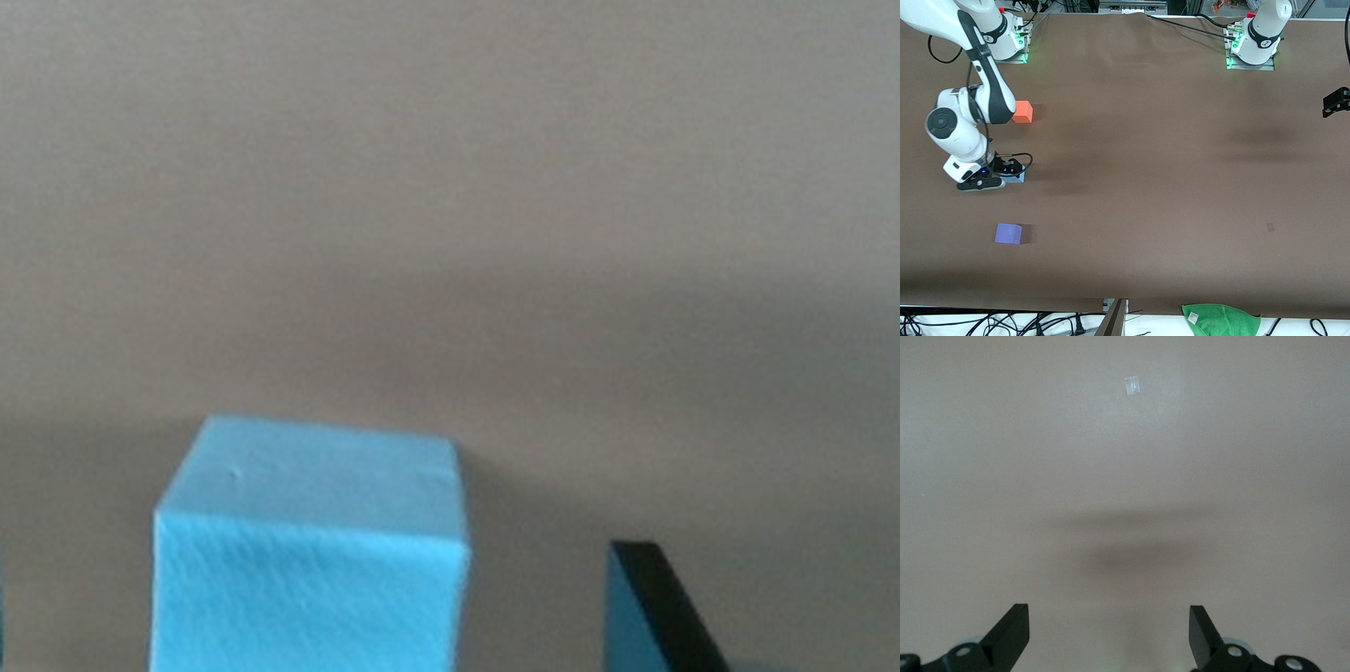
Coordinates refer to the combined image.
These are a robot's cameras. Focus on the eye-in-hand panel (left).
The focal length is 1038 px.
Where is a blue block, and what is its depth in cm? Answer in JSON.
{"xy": [303, 654], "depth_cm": 19.4}
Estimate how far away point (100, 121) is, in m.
0.245
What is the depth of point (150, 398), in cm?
25.2
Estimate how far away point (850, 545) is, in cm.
25.4
